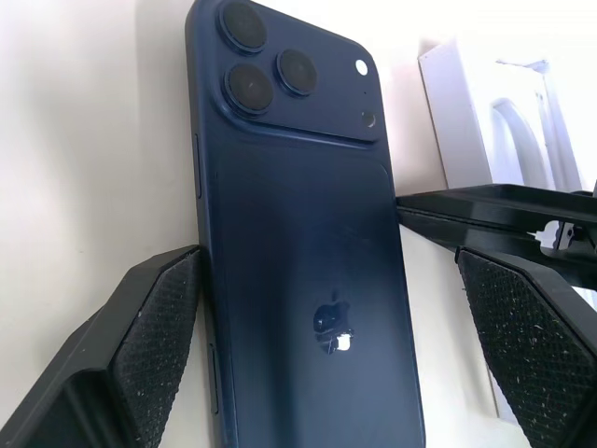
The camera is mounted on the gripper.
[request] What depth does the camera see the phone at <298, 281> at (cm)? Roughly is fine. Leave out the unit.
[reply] 10
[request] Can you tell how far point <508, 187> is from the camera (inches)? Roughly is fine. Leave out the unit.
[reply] 5
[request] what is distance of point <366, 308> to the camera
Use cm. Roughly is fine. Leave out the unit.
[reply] 12
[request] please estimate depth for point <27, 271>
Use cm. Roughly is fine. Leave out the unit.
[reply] 8
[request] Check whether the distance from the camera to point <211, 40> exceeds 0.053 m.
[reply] Yes.
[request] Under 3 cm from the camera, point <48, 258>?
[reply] No.
